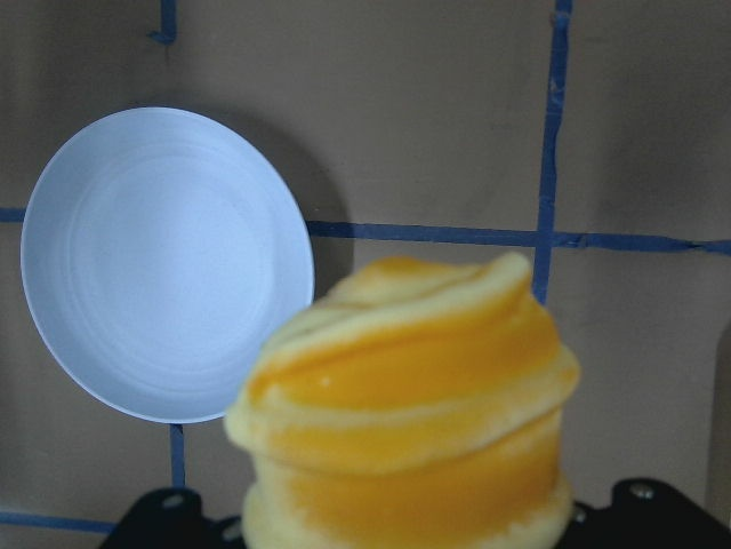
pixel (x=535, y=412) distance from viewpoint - 18.2 centimetres
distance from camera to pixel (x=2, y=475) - 41.3 centimetres
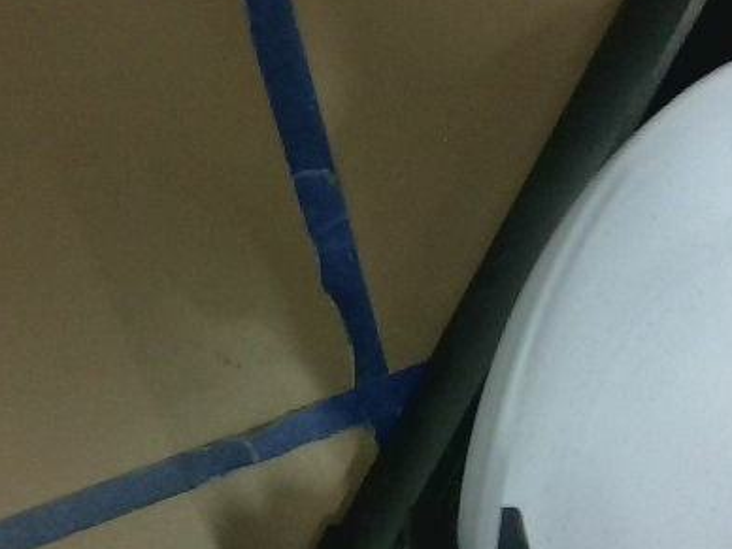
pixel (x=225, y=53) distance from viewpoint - 18.7 centimetres
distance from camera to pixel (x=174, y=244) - 19.9 centimetres
